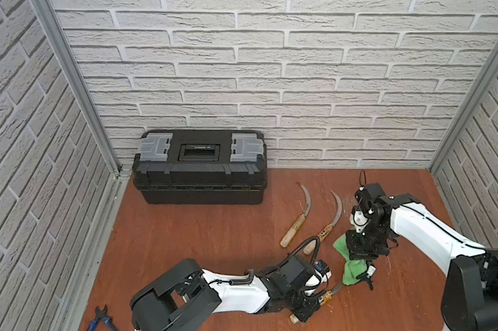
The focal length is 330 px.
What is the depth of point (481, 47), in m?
0.927
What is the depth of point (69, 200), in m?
0.973
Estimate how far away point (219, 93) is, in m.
1.035
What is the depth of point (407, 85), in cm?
102.5
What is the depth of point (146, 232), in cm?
105.6
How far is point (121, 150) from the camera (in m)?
1.206
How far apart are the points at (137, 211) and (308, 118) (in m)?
0.649
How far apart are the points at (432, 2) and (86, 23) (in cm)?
88.6
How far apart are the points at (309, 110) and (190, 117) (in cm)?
39.7
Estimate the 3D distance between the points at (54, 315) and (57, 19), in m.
0.786
